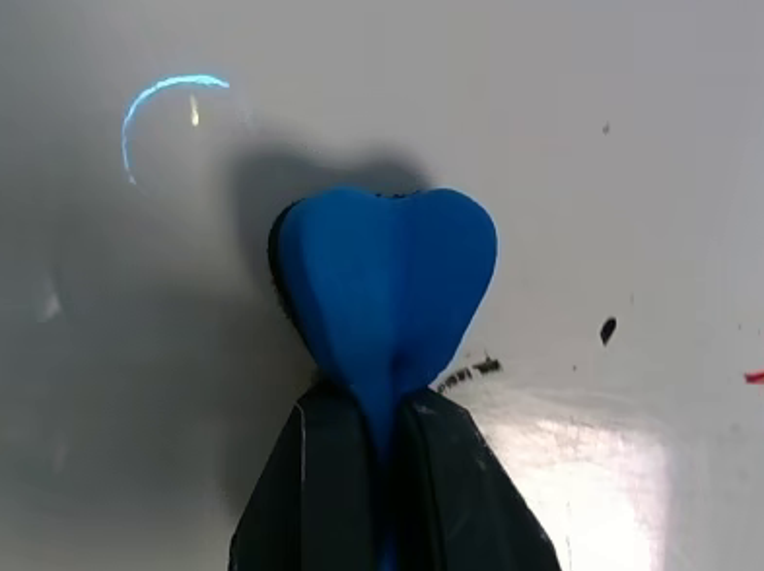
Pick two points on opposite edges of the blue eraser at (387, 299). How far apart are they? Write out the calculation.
True size ≈ 3.5 cm
Endpoints: (311, 350), (495, 230)
Size in the image = √((495 - 311)² + (350 - 230)²) = 220 px
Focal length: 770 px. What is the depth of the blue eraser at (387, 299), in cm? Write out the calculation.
Distance = focal length · true size / size in the image = 770 · 3.5 / 220 = 12.2 cm
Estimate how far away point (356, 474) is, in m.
0.10
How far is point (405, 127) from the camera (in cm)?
13.5
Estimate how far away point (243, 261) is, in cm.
13.6
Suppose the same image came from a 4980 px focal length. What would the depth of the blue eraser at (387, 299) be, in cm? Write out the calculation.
Distance = focal length · true size / size in the image = 4980 · 3.5 / 220 = 79.2 cm
